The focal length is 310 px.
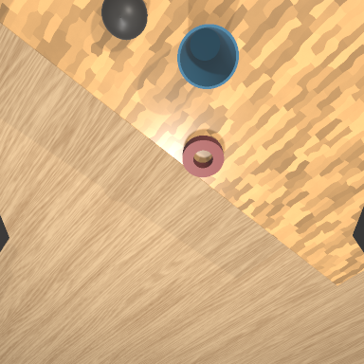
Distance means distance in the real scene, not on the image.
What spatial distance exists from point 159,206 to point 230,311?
754 mm

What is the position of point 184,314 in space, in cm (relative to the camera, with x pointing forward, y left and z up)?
(168.2, -1.3, -70.7)

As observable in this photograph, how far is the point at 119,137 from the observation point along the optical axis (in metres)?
1.160

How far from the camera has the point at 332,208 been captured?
0.569 metres

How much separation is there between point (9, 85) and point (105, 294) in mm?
1077

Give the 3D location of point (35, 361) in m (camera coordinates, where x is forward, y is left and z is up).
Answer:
(1.972, 0.920, -1.128)

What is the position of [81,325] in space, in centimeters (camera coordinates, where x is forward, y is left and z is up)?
(176.3, 56.7, -80.6)

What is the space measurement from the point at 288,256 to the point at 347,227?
0.906 meters

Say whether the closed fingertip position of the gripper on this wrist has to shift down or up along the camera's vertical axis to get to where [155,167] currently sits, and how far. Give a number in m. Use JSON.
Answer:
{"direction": "up", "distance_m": 0.065}

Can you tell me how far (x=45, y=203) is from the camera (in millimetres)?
1329

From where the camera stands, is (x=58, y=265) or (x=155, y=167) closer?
(x=155, y=167)

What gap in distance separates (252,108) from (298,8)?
0.460 ft

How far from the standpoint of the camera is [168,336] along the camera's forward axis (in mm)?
1792

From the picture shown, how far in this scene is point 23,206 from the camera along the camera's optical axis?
134.3 cm

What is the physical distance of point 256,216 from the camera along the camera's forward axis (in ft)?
1.914

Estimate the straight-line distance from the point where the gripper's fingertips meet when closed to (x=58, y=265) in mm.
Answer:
1607

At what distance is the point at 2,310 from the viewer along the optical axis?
5.628ft

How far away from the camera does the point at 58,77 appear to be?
105.4 centimetres

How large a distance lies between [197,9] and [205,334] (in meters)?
1.737

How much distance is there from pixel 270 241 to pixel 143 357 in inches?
44.98

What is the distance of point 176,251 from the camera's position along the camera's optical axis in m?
1.449
